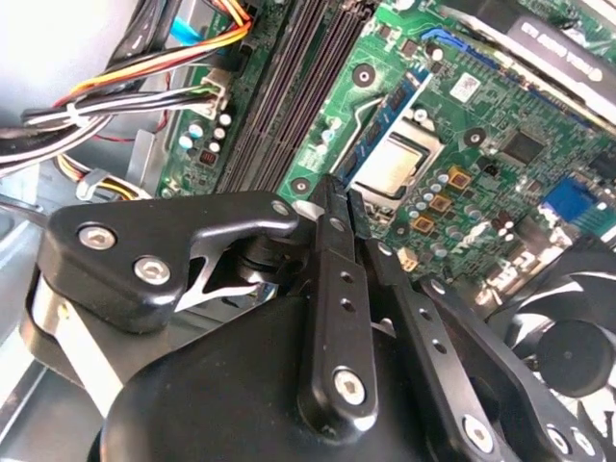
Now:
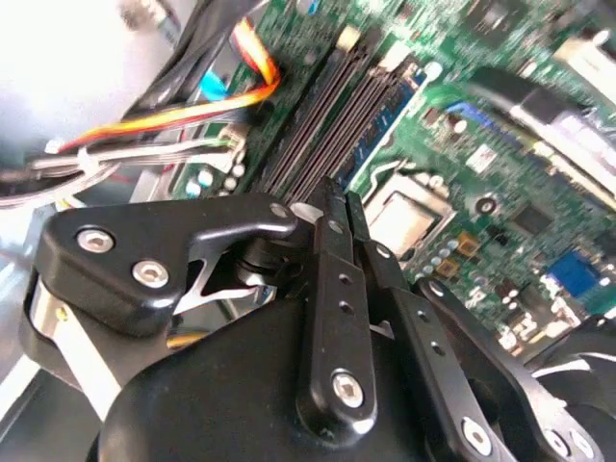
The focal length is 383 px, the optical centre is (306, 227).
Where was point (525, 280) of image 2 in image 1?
[521, 212]
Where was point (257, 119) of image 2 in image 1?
[235, 64]
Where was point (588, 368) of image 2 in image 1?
[582, 289]
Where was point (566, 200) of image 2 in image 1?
[557, 124]
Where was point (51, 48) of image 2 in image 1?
[37, 15]
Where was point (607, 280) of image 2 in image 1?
[604, 205]
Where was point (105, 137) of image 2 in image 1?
[92, 89]
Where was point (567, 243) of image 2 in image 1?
[562, 169]
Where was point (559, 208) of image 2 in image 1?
[550, 133]
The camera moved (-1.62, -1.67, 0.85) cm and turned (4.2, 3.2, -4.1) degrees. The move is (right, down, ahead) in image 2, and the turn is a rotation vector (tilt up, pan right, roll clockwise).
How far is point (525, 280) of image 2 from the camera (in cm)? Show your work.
Match in image 1: (521, 212)
Lens distortion: small
Corrected for the turn = (521, 212) rotated by (-4.2, -3.2, 4.1) degrees = (493, 254)
Shift in x = 493 - 525 = -32 px
Pixels from centre = 493 - 306 = 187 px
Depth = (focal length * move right - pixels from centre * move ahead) / shift = (383 * (-1.62) - 187 * 0.85) / (-32) = (-620.46 - 158.95) / (-32) = -779.41 / (-32) = 24.4 cm
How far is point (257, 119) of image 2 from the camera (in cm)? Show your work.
Match in image 1: (235, 64)
Lens distortion: small
Corrected for the turn = (235, 64) rotated by (-4.2, -3.2, 4.1) degrees = (226, 89)
Shift in x = 226 - 257 = -31 px
Pixels from centre = 226 - 306 = -80 px
Depth = (focal length * move right - pixels from centre * move ahead) / shift = (383 * (-1.62) - (-80) * 0.85) / (-31) = (-620.46 - (-68)) / (-31) = -552.46 / (-31) = 17.8 cm
